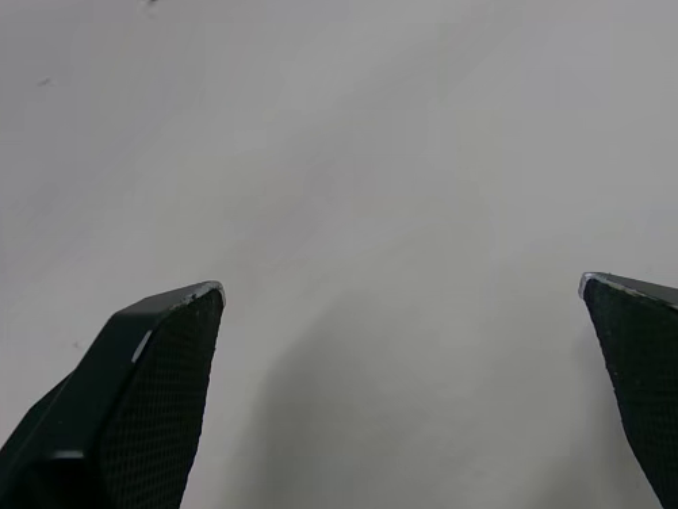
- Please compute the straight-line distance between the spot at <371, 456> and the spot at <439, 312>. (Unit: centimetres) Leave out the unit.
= 3.5
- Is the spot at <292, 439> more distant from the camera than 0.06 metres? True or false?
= True
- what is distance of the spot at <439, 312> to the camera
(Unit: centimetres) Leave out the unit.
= 11.9
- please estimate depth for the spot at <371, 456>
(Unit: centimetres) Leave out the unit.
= 10.6
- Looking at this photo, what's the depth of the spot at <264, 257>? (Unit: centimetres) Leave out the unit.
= 13.6
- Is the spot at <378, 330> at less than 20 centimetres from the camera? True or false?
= True
